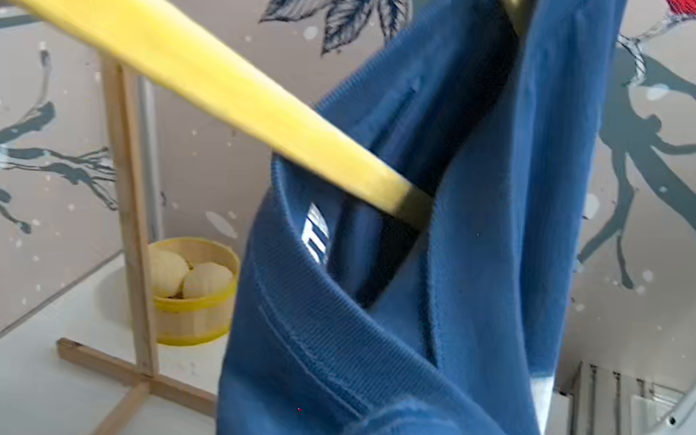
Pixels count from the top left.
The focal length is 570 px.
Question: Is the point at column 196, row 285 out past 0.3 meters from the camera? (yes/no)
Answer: Yes

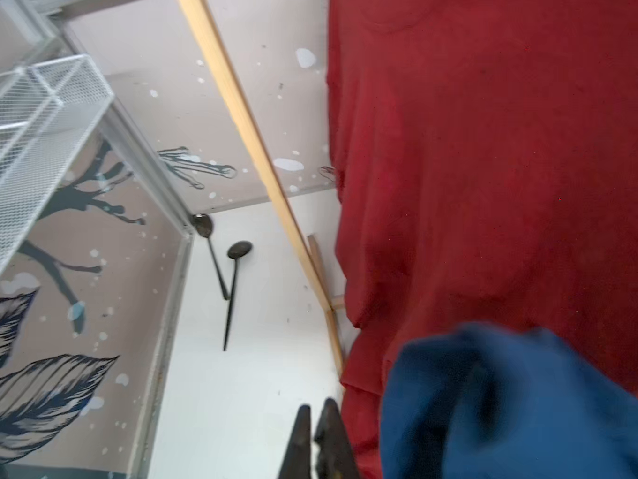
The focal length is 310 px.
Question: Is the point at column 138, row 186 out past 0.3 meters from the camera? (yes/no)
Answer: Yes

